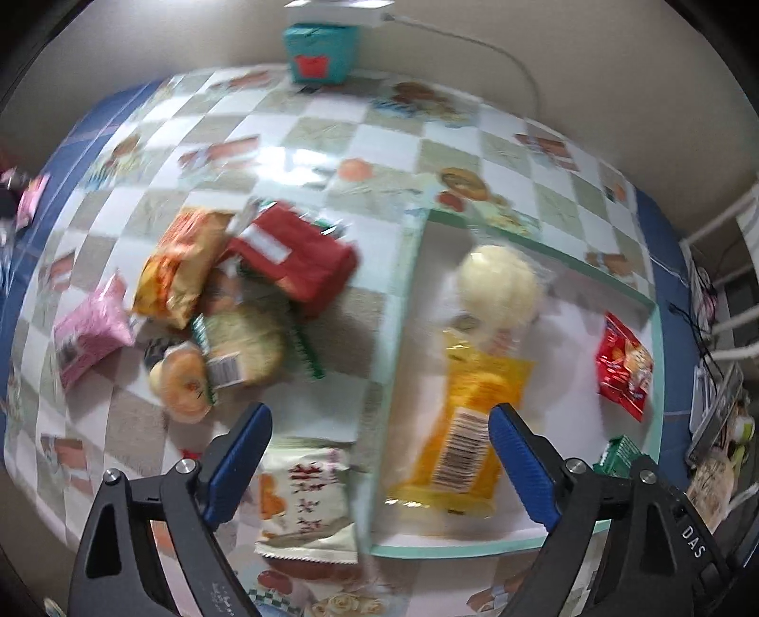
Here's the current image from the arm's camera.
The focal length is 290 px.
If the photo were mistakenly rotated 180 degrees and then flipped top-to-bottom, which side of centre would the pale wafer pack at pixel [242, 344] be on, right or left?
Answer:
right
Coming at the white packet at pixel [306, 503] from the side opposite the wrapped round bun: is that the right or left in the camera image?
Answer:
left
Measuring how far the wrapped round bun is from the pale wafer pack at pixel [242, 344], with the tape's end hooked on the pale wafer pack at pixel [242, 344], which way does the tape run across the photo: left or right?
Answer:
right
